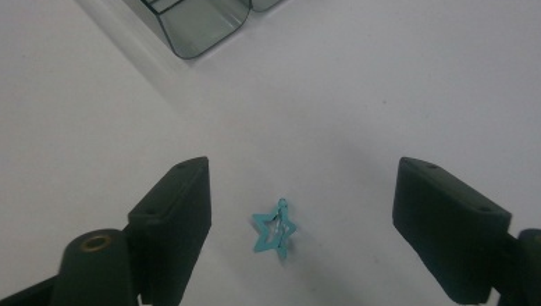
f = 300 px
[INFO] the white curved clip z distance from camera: white curved clip not found
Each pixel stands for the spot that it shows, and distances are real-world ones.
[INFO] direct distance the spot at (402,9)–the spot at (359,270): 18 centimetres
